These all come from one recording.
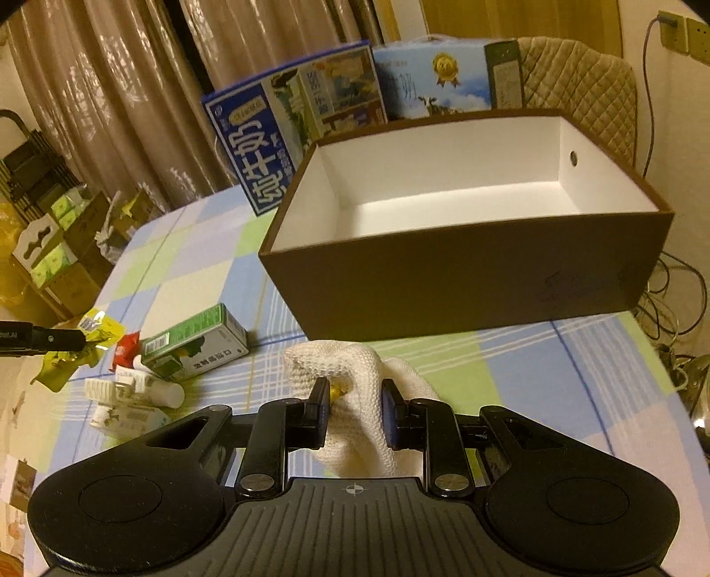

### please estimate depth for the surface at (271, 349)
approx. 34.5 cm

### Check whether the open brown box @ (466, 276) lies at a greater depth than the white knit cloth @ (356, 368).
yes

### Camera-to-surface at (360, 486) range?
approx. 5.7 cm

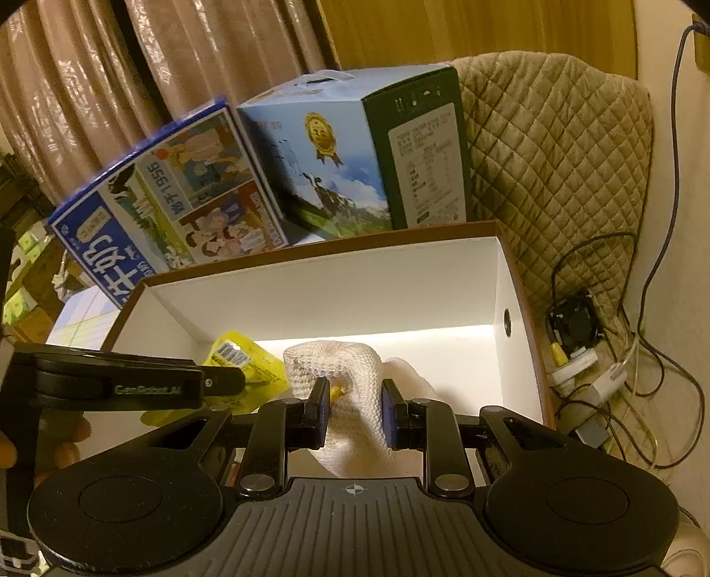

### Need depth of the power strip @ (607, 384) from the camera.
approx. 36.7 cm

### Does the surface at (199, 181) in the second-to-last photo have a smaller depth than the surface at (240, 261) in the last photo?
no

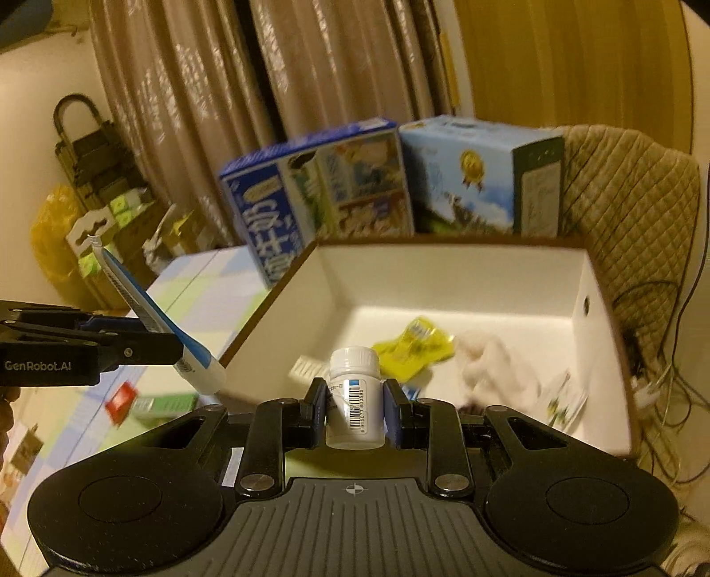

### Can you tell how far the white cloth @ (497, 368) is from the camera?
approx. 29.3 cm

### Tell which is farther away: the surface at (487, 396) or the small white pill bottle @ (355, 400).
the surface at (487, 396)

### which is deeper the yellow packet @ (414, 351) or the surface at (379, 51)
the surface at (379, 51)

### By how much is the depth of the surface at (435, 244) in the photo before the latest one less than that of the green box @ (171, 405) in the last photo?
11.9 cm

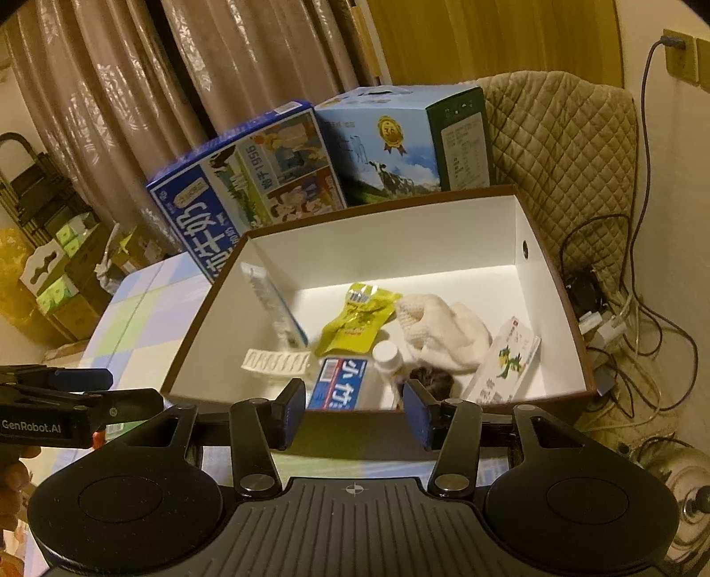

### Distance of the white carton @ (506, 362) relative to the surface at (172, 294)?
approx. 61.5 cm

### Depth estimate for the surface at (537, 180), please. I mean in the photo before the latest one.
approx. 36.3 cm

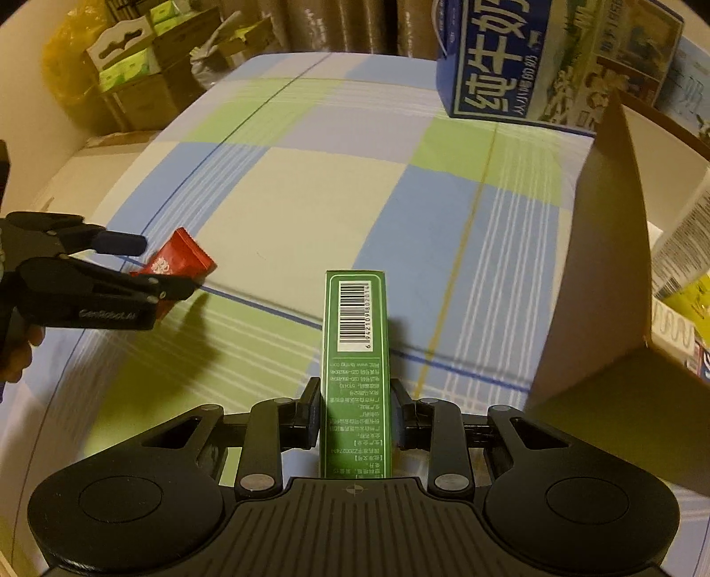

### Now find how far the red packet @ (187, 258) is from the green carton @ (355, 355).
approx. 17.9 cm

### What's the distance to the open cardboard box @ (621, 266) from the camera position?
approx. 11.0 cm

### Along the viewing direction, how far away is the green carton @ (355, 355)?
approx. 13.4 cm

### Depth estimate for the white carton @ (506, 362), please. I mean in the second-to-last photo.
approx. 27.9 cm

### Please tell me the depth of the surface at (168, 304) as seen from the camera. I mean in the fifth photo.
approx. 22.9 cm

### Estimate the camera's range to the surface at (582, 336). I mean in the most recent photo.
approx. 13.6 cm

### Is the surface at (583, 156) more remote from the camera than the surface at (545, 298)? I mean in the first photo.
yes

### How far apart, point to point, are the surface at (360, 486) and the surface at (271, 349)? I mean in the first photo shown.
approx. 30.1 cm

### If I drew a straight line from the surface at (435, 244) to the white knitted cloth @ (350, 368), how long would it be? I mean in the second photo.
approx. 13.1 cm

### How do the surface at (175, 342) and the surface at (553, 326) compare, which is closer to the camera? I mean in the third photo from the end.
the surface at (175, 342)

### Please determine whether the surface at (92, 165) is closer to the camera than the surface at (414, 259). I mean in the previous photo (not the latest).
no

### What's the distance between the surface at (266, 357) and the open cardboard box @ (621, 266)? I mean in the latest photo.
approx. 21.1 cm

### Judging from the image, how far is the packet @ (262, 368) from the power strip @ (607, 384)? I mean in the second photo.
approx. 45.6 cm

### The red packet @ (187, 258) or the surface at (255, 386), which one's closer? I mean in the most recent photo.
the surface at (255, 386)

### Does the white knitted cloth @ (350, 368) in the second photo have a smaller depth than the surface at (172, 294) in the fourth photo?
yes

